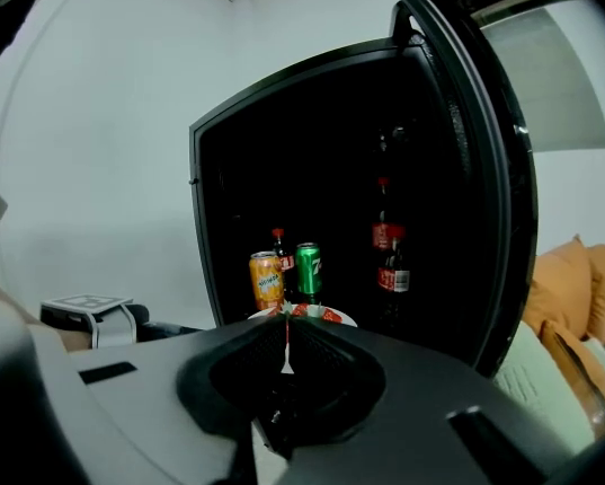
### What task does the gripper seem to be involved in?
It seems to be moving a dish into or out of the dark compartment where drinks are kept.

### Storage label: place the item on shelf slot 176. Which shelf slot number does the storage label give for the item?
The label gives shelf slot 176.

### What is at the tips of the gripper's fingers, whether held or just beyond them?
A white dish with red items

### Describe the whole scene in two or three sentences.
A dark gripper points toward an open black cabinet or fridge that has cans and dark bottles with red labels inside. A white dish with red and white items sits just beyond the gripper's fingers. Pale walls surround the scene, and soft orange furnishings are visible on the right.

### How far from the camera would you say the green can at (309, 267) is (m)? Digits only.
0.365

